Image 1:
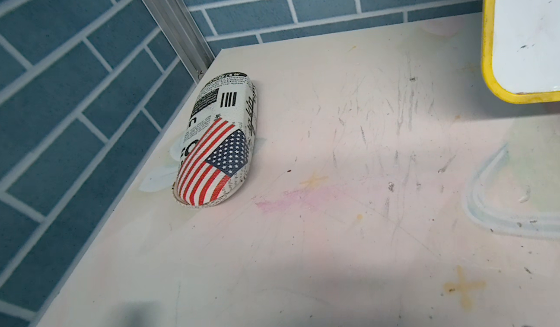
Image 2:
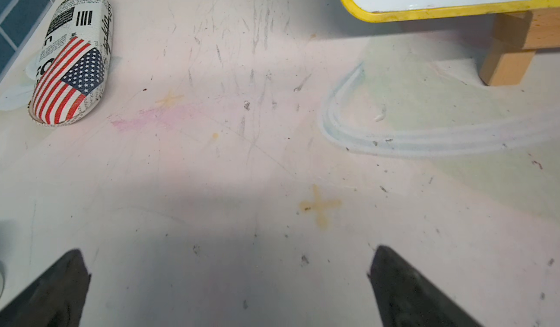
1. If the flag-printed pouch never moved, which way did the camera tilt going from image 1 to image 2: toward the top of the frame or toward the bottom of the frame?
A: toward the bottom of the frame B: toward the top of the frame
A
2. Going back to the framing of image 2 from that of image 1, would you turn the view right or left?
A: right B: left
A
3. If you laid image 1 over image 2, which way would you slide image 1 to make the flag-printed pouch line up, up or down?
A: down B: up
B
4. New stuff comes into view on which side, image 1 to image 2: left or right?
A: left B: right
B
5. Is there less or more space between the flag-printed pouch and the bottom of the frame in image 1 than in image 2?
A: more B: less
B
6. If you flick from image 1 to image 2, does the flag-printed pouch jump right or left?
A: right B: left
B
